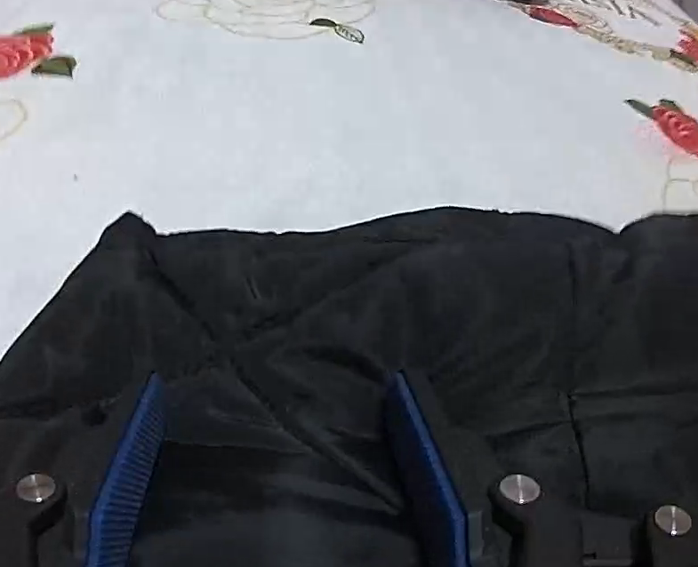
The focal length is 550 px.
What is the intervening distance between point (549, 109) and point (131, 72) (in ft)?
1.00

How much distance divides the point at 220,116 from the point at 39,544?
0.27 meters

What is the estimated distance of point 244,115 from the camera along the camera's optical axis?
303mm

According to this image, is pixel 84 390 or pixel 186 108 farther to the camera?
pixel 186 108

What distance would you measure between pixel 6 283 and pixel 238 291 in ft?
0.39

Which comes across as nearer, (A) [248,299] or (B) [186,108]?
(A) [248,299]

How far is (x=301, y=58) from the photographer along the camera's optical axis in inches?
14.30

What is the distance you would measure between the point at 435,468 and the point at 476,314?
0.231 ft

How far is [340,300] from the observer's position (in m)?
0.15

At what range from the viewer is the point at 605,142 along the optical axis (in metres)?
0.37

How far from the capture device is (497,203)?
0.945 feet

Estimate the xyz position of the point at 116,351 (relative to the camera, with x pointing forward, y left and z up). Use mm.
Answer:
(136, 61, -19)

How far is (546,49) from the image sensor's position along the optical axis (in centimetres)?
48.3

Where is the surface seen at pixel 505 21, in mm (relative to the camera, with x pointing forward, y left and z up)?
(513, -173, 269)

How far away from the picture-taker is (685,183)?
0.36 meters

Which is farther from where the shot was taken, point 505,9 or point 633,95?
point 505,9

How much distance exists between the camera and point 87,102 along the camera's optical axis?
0.29 m
